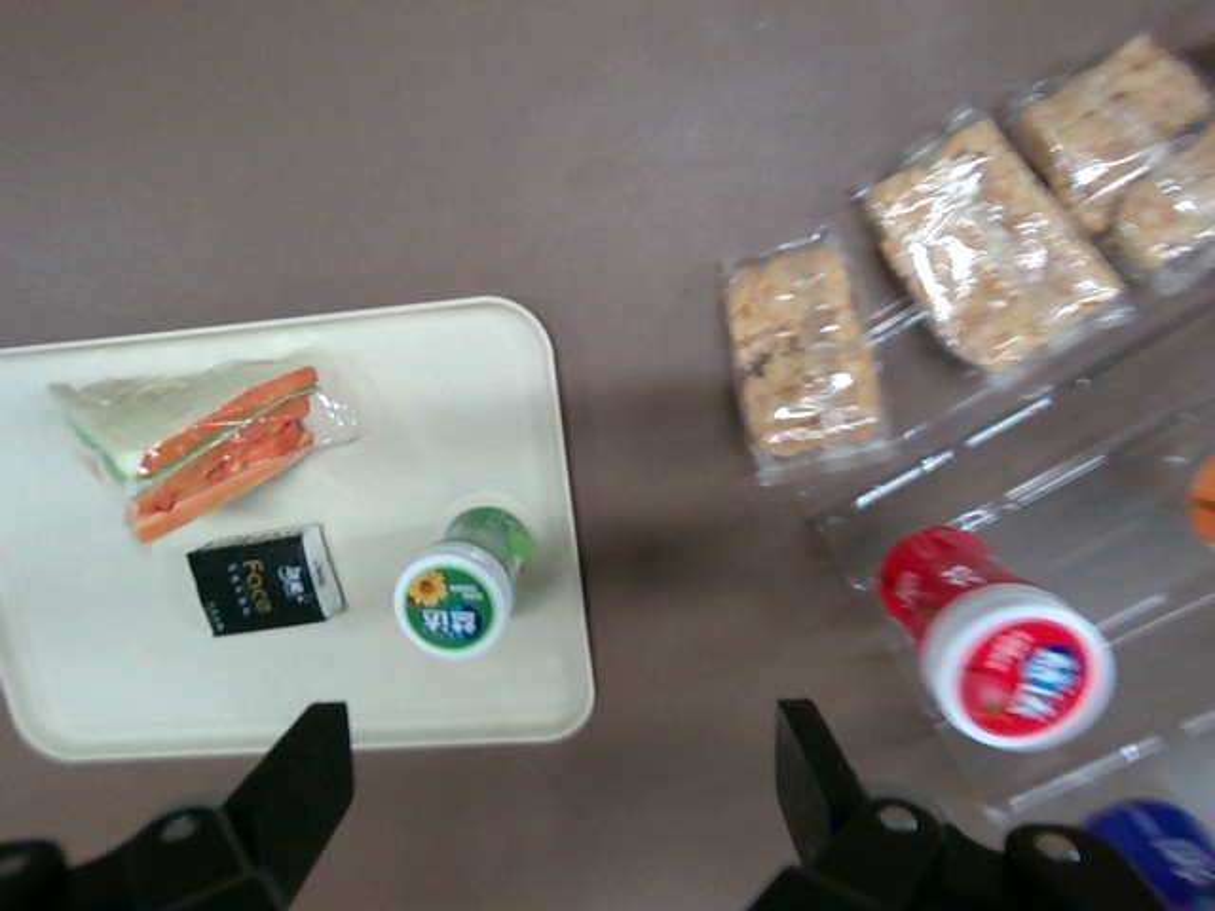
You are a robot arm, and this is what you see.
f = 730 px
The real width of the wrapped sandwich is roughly 10 centimetres.
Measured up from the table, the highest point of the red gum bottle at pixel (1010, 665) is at 17 centimetres.
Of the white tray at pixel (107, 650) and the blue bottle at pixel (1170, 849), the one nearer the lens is the blue bottle.
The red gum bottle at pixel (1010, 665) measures 5 centimetres across.
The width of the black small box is 7 centimetres.
